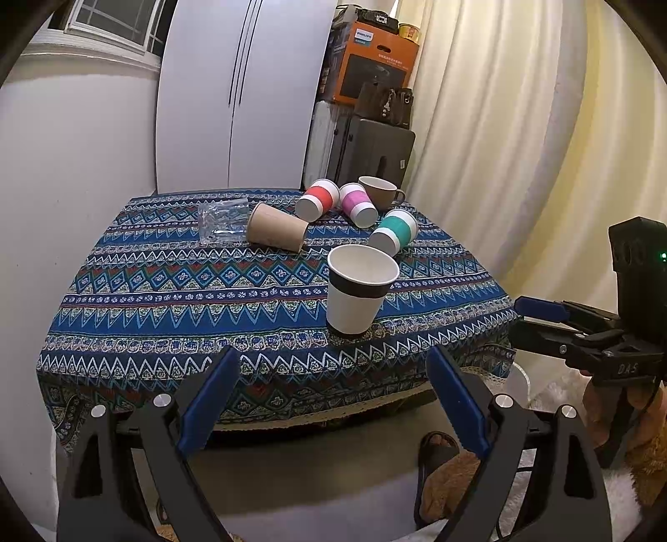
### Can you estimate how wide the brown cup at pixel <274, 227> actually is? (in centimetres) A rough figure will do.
6

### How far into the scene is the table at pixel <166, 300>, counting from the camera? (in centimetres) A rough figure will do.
28

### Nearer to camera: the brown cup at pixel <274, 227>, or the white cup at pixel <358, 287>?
white cup

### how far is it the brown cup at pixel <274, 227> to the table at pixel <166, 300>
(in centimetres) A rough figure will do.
19

